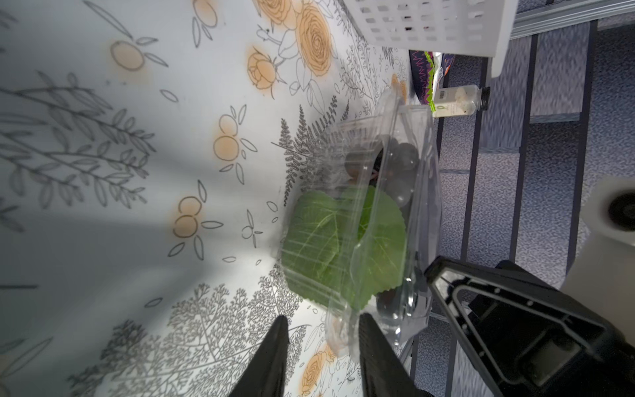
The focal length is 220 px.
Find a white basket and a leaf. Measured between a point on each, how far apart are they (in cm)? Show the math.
White basket: pixel (453, 26), depth ≈ 14.4 cm
Leaf: pixel (102, 13), depth ≈ 6.7 cm
Offset in the image plane ≈ 15.9 cm
Depth offset = 14.4 - 6.7 = 7.7 cm
Total distance = √(offset in the image plane² + depth offset²) = √(15.9² + 7.7²) = 17.7 cm
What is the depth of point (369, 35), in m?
0.188
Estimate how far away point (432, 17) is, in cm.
14.3
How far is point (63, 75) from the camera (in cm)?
6.2
